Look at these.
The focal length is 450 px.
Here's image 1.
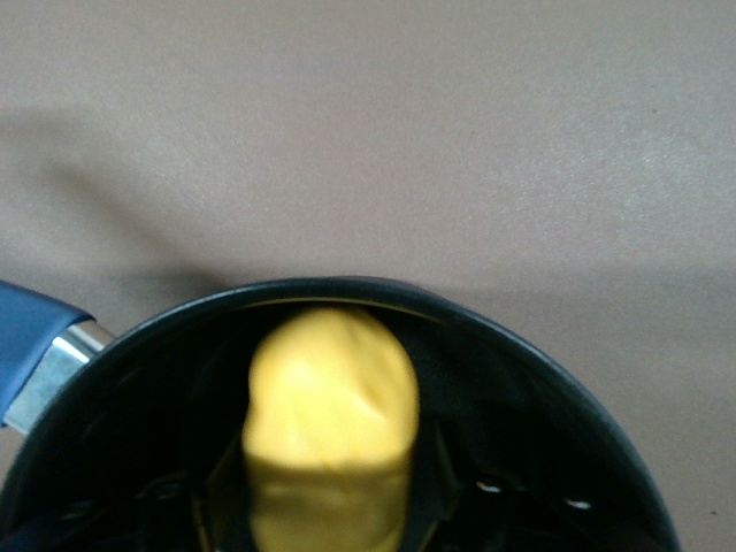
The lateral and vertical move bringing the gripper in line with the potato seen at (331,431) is 0.1 cm left and 1.9 cm up.
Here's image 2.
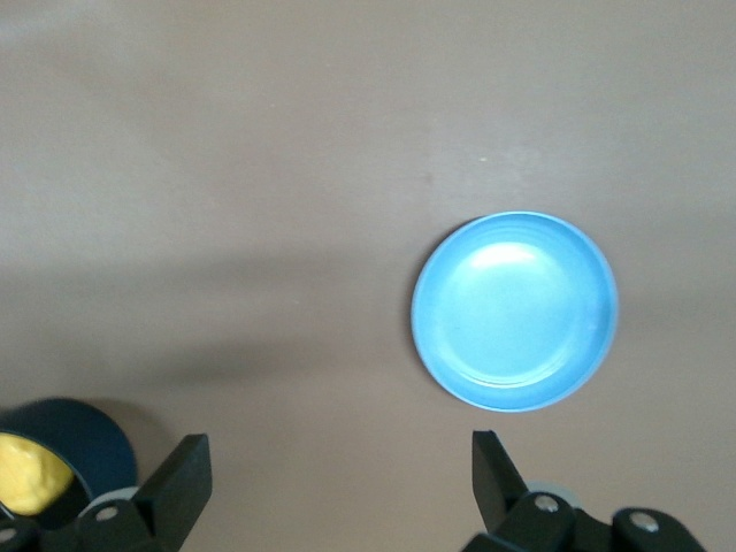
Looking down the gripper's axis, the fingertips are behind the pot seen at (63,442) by 21.8 cm.
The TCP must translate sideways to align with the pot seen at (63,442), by 25.9 cm left.
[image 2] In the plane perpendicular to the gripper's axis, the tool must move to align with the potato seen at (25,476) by 30.4 cm left and 15.0 cm down.
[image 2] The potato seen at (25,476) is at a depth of 40.5 cm.
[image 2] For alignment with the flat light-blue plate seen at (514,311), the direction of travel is right.
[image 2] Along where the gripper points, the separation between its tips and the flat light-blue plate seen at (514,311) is 27.7 cm.
